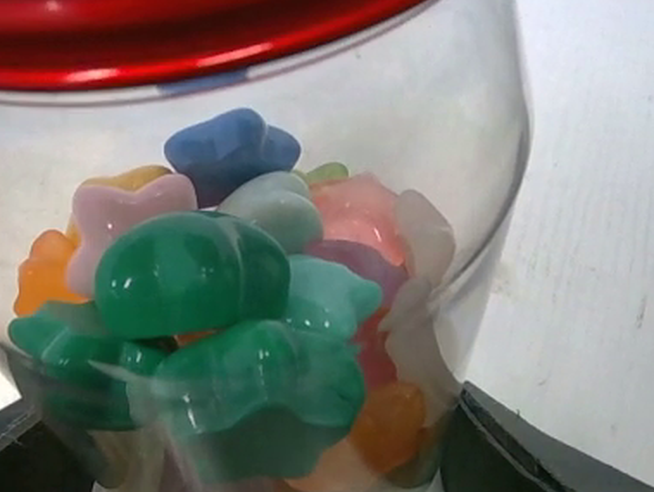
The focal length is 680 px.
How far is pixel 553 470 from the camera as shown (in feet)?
0.296

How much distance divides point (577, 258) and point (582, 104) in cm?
5.9

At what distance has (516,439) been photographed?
0.102 m

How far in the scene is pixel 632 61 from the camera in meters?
0.224

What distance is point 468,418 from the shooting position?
119mm

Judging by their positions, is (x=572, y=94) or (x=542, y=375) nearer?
(x=542, y=375)

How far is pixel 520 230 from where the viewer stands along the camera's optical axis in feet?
0.602

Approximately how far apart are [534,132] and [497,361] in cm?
7.9

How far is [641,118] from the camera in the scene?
0.208 meters

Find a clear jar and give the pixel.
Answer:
(468,119)

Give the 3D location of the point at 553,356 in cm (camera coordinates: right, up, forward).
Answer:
(5.3, -2.6, 16.0)

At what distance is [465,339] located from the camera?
162mm

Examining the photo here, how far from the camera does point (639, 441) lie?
0.146 m

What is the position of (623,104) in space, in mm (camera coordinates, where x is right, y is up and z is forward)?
(89, 42, 212)

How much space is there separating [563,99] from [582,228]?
0.051 metres

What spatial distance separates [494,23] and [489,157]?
0.205 ft

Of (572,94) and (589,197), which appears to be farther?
(572,94)

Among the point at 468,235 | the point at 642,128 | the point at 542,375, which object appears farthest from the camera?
the point at 642,128
